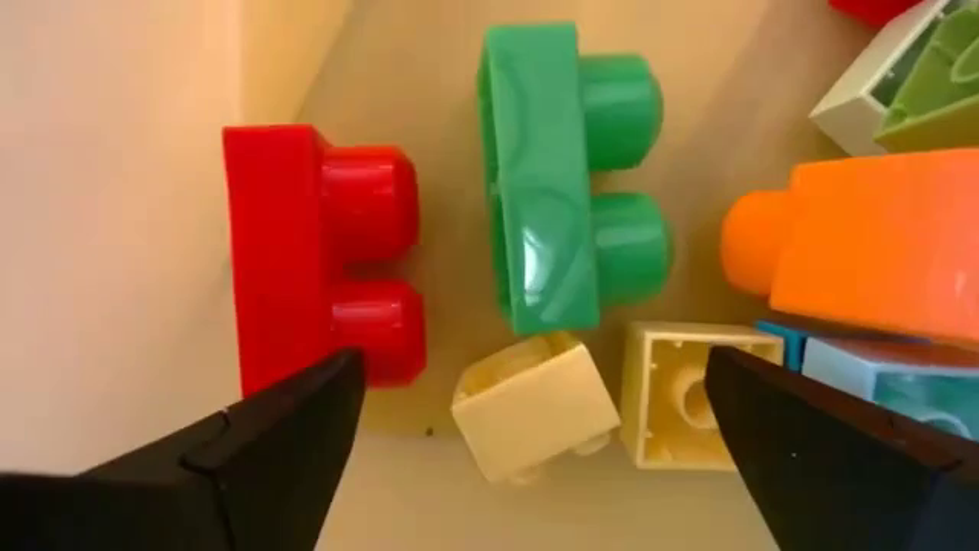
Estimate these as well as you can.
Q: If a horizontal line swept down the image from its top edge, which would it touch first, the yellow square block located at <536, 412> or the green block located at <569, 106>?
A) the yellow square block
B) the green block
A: B) the green block
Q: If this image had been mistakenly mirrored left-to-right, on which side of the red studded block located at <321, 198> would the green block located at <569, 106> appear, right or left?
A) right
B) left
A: B) left
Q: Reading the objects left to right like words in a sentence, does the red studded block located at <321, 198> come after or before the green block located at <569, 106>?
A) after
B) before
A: B) before
